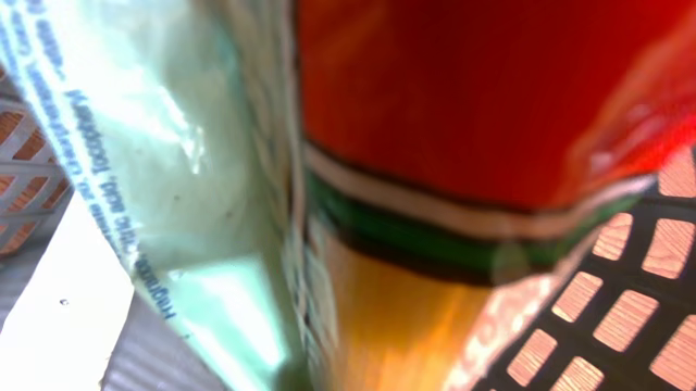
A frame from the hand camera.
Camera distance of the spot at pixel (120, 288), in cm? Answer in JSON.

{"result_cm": 23.9}

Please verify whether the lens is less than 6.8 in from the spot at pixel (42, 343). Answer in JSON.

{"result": false}

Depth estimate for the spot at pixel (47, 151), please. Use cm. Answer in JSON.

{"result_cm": 18.7}

